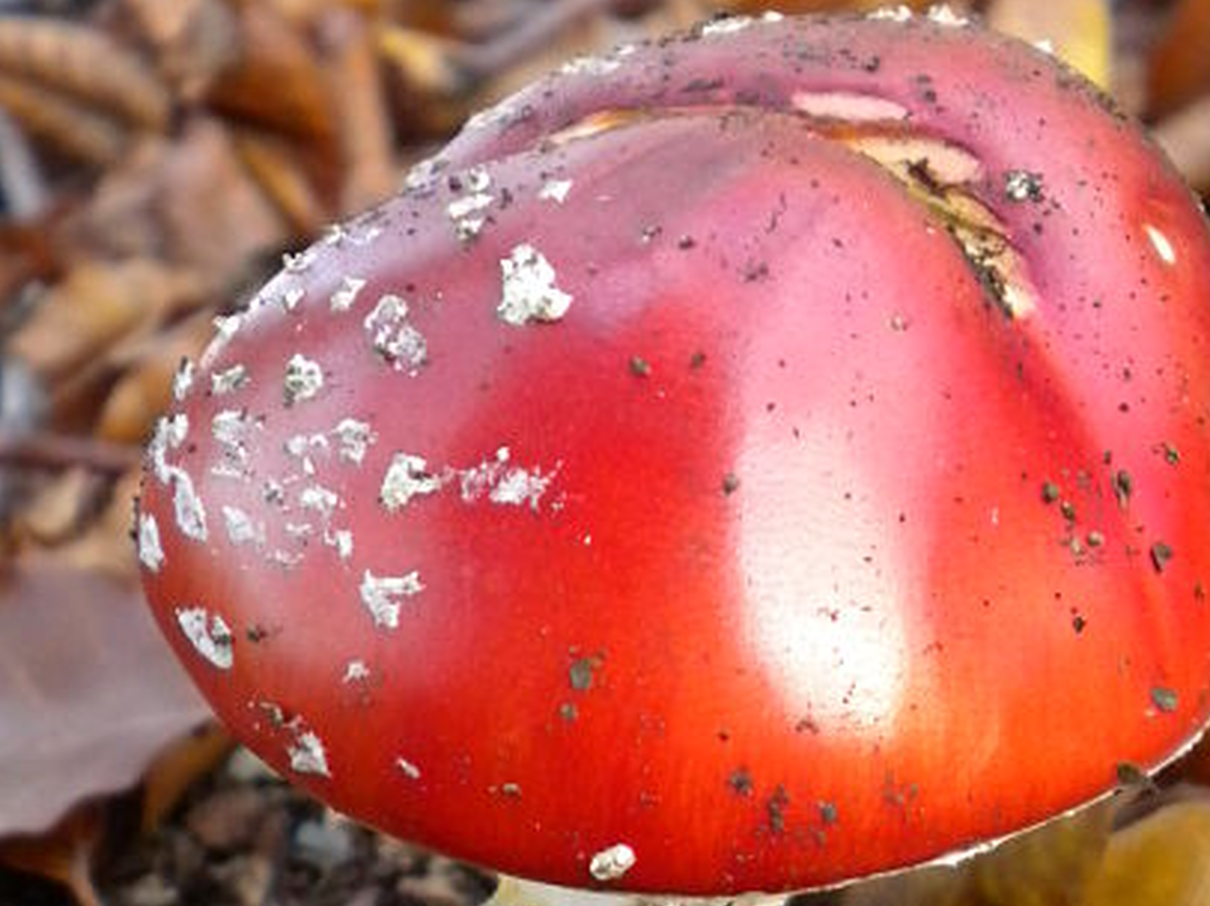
Operator: Tell me by how much pixel 10,275 is farther from the camera than pixel 1071,159. (in mm) A rough figure will do.
Robot: 241
Operator: Is the fly agaric mushroom at 728,517 less than 280 mm out from the lens?
Robot: Yes.
Operator: How far is the fly agaric mushroom at 728,517 away from pixel 10,275? (in mm) A rough figure will do.
Robot: 295
Operator: Quick one: depth of pixel 970,695? (in mm) A rough figure will do.
Robot: 223
Operator: I'm wondering how far pixel 970,695 is from pixel 275,505. (in mm) A rough figure will do.
Robot: 61
